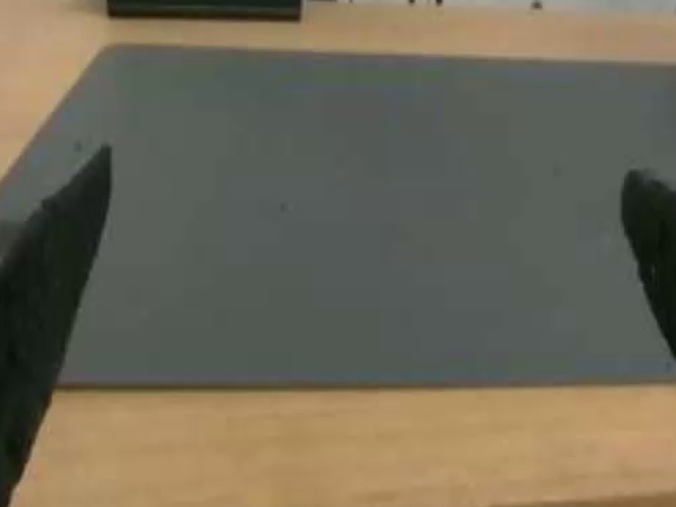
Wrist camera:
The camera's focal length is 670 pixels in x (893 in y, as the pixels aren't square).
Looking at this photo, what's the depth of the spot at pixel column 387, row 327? About 28.2 cm.
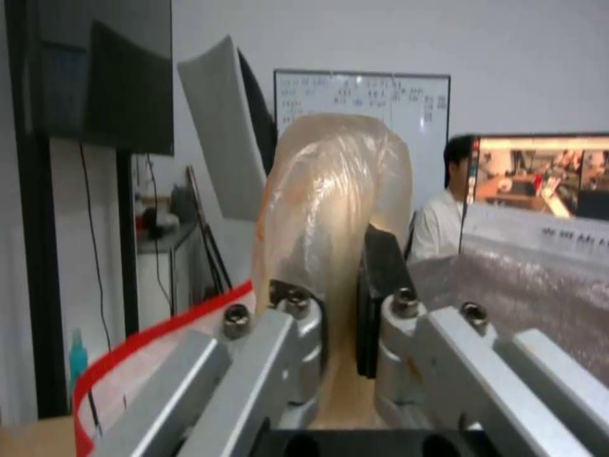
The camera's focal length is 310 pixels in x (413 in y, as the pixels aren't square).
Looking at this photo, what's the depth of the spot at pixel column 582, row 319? About 18.0 cm.
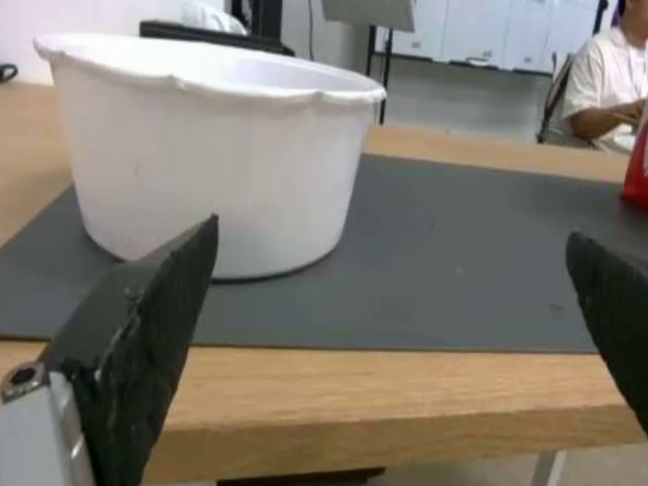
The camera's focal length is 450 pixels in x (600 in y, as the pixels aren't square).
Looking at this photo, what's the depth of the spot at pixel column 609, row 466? About 137.4 cm.
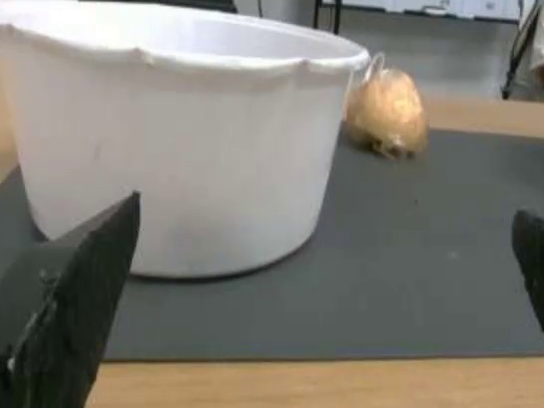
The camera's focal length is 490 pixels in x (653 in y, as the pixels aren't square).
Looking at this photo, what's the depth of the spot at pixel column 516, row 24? About 314.6 cm.
